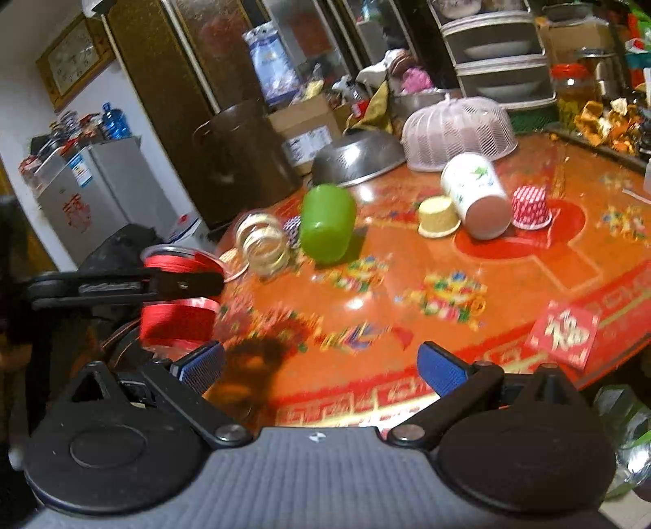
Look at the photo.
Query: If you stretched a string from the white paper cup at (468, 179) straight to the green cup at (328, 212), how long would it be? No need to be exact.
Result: 6 inches
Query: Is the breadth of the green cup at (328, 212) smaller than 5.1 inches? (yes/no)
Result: yes
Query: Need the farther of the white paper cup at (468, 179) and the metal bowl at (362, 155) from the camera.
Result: the metal bowl
